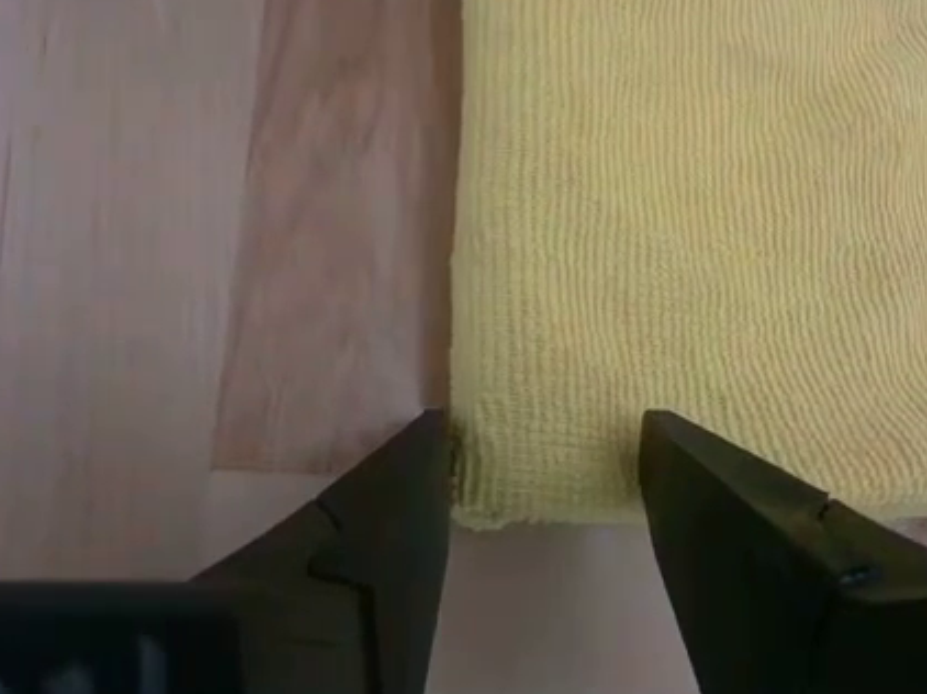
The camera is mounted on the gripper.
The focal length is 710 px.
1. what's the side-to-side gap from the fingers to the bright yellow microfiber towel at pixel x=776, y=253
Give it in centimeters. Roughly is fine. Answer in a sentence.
It's 5 centimeters to the right.
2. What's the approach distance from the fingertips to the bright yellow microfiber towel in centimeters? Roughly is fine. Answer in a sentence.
It's 4 centimeters.
